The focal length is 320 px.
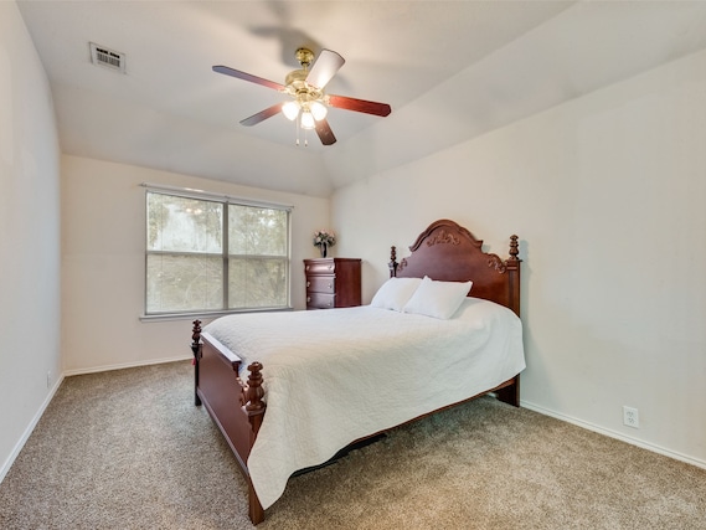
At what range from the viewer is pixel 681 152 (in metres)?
1.91

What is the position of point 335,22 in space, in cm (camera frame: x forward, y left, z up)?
(215, 11, 160)

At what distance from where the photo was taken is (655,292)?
6.62ft

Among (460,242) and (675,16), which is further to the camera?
(460,242)

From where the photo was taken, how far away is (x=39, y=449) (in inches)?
85.6

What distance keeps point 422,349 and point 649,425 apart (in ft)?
5.25

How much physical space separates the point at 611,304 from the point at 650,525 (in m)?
1.32

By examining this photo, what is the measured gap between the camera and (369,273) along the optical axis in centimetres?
459

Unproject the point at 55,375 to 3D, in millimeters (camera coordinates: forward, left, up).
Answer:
(3232, 2810, -1048)

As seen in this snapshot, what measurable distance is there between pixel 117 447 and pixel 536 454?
2.73 metres

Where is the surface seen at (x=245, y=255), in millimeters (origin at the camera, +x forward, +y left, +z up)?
(4833, 1560, 145)

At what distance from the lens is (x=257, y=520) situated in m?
1.51

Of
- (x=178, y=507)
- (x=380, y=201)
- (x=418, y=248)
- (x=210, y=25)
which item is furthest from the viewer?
(x=380, y=201)

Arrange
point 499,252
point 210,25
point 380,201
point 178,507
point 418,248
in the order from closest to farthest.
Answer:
point 178,507
point 210,25
point 499,252
point 418,248
point 380,201

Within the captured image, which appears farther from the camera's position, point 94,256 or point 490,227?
point 94,256

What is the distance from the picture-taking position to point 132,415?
8.80 feet

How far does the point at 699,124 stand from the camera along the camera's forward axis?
6.07 feet

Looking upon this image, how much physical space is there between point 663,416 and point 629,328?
57 cm

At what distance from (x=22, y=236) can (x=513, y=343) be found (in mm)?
3673

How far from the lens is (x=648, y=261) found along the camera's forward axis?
205 cm

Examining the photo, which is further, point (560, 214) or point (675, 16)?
point (560, 214)

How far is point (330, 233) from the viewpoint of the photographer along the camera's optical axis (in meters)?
5.31

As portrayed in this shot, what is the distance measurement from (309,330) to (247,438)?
29.3 inches
